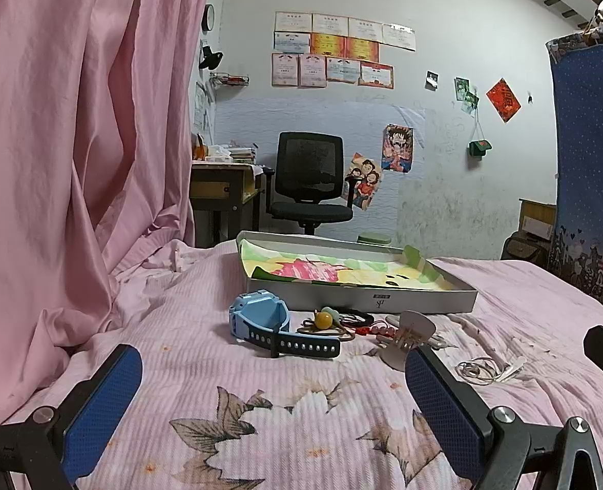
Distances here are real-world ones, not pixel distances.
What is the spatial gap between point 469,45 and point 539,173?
137.3cm

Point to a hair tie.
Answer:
(323, 320)

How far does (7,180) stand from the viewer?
0.286m

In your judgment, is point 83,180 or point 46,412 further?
point 83,180

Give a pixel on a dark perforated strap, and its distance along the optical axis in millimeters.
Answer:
(307,346), 242 millimeters

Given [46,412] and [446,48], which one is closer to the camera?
[46,412]

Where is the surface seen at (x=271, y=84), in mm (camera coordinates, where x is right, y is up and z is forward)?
(-207, 1216, 2169)

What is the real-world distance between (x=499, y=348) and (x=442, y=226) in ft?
7.759

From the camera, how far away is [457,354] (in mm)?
308

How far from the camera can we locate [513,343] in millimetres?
318

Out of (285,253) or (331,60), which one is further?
(331,60)

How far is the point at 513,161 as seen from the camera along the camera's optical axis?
236.4 cm

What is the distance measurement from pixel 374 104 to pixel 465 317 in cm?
221.6

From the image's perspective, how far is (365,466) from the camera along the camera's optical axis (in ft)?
0.474

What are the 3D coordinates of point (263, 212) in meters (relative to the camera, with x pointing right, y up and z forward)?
(-0.286, 0.244, 2.344)

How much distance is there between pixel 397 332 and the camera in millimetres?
258

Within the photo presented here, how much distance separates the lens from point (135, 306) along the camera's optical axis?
22.79 inches

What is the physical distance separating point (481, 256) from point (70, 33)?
3.025m

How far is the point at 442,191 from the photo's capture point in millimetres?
2405
